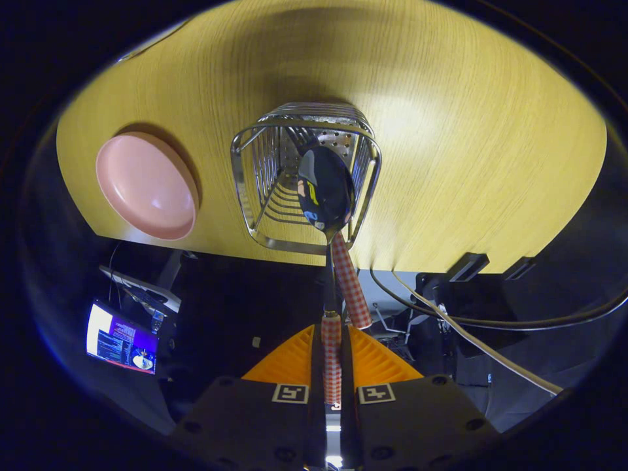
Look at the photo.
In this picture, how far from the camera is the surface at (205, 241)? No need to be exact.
13 inches
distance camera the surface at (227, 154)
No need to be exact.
8 inches
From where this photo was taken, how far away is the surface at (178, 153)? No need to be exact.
8 inches
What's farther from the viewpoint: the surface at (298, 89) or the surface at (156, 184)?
the surface at (156, 184)
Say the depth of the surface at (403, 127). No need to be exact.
6 inches
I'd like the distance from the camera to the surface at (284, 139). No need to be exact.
7 inches
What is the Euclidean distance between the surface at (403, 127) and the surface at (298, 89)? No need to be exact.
4 inches
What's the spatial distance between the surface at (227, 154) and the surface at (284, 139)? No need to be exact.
3 inches
